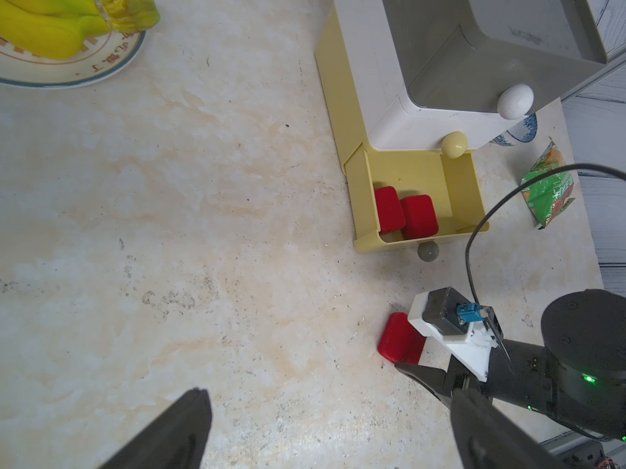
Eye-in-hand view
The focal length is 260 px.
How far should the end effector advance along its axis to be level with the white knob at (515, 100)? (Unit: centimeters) Something like 21.3 centimeters.
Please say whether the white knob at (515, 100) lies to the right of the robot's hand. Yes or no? yes
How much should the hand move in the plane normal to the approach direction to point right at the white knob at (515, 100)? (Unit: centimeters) It's 18.1 centimeters to the right and 9.2 centimeters up in the gripper's frame.
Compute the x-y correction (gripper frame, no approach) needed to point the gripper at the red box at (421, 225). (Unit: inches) Aligning the claw with the red box at (421, 225) in gripper coordinates takes 5.5 inches to the right and 2.1 inches down.
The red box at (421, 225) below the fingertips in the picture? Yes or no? No.
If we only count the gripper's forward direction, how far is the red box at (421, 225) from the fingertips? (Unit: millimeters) 275 millimeters in the pointing direction.
